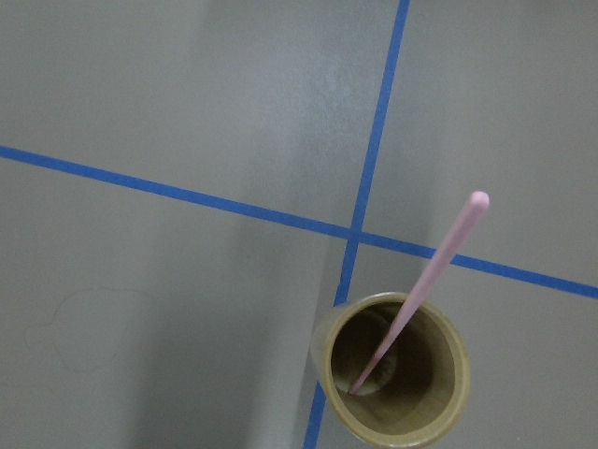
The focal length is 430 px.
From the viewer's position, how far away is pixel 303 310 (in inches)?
14.41

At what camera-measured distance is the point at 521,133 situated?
1.330ft

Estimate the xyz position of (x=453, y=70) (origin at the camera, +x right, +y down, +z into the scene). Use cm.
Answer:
(14.8, -14.7, 41.6)

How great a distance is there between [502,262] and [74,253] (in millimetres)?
371

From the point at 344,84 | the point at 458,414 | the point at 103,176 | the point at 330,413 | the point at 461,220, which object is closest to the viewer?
the point at 461,220

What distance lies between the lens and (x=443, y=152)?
15.69 inches

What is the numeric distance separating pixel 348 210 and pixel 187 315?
16.5cm

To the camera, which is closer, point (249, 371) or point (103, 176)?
point (249, 371)

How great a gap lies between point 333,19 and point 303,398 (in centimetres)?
35.0

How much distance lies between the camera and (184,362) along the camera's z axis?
35.4 cm

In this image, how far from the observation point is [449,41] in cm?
42.2

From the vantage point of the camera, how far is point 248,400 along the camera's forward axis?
0.350 metres

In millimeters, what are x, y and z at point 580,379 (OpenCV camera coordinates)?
(237, 132, 363)

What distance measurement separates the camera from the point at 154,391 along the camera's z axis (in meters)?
0.349

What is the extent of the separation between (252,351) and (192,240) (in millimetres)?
107

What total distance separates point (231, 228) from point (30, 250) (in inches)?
6.73

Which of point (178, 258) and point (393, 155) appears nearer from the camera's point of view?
point (178, 258)

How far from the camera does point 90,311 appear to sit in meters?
0.359

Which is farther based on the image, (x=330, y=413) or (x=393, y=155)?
(x=393, y=155)

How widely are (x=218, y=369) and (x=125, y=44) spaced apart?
12.22 inches

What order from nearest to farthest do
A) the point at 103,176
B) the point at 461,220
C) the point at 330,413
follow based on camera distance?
1. the point at 461,220
2. the point at 330,413
3. the point at 103,176

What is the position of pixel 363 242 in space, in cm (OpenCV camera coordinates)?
(5.5, 1.7, 37.9)

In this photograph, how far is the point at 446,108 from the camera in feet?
1.337
